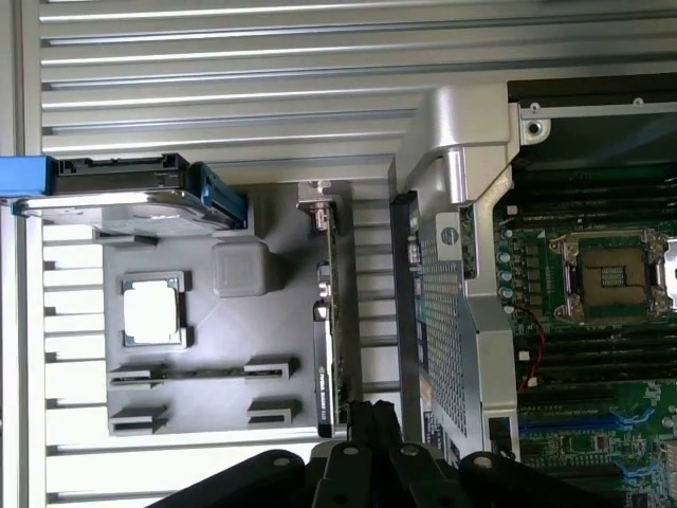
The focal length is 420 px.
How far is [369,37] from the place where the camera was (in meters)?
0.38

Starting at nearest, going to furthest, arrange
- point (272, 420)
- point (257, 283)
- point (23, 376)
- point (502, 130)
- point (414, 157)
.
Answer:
point (502, 130)
point (257, 283)
point (414, 157)
point (272, 420)
point (23, 376)

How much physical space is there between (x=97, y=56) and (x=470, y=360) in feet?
1.33

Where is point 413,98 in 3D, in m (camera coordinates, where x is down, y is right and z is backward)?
(-0.143, 0.067, -0.371)

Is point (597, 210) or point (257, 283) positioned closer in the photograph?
point (257, 283)

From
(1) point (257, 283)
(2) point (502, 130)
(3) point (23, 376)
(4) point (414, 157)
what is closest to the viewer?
(2) point (502, 130)

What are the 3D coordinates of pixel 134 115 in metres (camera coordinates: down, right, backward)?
(-0.129, -0.183, -0.372)

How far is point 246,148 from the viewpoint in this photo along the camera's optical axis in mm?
370

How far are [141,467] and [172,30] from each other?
0.39 m

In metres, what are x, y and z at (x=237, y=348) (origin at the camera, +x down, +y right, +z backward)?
(0.077, -0.086, -0.355)

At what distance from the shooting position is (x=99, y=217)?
245 mm

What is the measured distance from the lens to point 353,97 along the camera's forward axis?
14.63 inches

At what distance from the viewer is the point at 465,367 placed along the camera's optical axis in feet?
0.69

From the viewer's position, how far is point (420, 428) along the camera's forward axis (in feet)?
1.10

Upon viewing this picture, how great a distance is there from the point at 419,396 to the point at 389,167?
19.0 cm

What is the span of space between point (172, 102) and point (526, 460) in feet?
1.42

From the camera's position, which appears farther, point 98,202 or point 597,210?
point 597,210

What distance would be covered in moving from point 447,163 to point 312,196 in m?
0.08

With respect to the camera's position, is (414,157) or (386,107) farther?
(386,107)

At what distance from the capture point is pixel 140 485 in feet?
1.17

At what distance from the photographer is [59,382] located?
1.191 ft

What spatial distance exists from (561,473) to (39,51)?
0.58 metres

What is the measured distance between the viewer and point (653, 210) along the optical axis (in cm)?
34.3
